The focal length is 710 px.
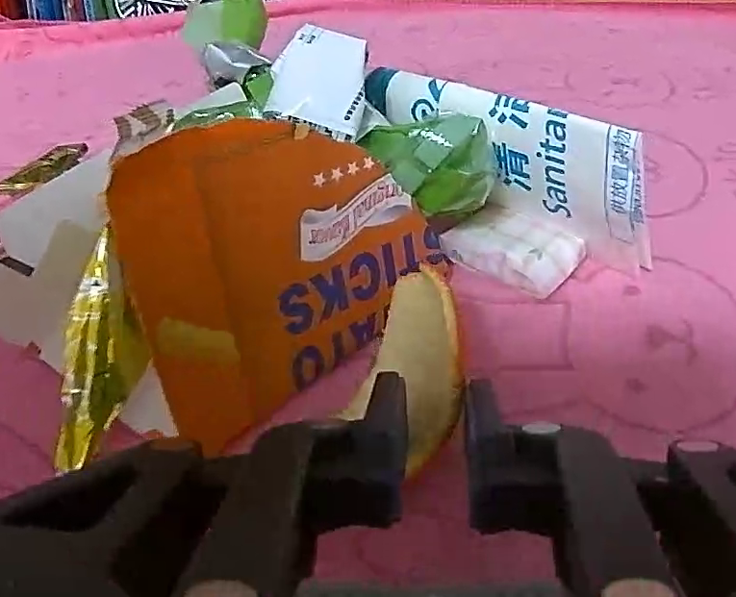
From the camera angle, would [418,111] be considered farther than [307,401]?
Yes

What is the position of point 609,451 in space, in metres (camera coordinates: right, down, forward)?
(0.031, 0.020, 0.087)

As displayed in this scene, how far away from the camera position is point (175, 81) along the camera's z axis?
442mm

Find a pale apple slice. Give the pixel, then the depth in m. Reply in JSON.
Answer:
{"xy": [432, 368], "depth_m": 0.147}

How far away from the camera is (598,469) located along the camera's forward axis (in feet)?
0.269

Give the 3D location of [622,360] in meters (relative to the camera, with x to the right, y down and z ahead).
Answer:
(0.073, 0.019, 0.198)

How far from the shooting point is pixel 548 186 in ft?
0.710

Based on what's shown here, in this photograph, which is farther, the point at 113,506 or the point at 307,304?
the point at 307,304

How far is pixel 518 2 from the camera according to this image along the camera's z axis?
505 millimetres

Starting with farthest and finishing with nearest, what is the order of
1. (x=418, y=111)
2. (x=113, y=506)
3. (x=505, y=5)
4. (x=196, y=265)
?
(x=505, y=5) → (x=418, y=111) → (x=196, y=265) → (x=113, y=506)

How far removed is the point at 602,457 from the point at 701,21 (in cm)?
46.4

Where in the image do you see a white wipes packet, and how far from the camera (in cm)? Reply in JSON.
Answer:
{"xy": [538, 175], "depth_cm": 21.6}

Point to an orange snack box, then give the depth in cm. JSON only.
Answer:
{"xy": [268, 281], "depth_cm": 18.4}

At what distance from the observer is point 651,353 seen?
0.650 ft

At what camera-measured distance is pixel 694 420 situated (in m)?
0.175

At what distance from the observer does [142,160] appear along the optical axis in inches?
6.00

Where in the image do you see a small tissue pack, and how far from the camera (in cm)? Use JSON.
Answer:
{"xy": [519, 252], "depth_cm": 22.6}

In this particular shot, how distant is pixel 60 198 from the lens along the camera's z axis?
0.224 m

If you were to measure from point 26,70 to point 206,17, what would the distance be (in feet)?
0.905

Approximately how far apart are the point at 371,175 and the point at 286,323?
48mm

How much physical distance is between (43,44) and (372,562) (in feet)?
1.883
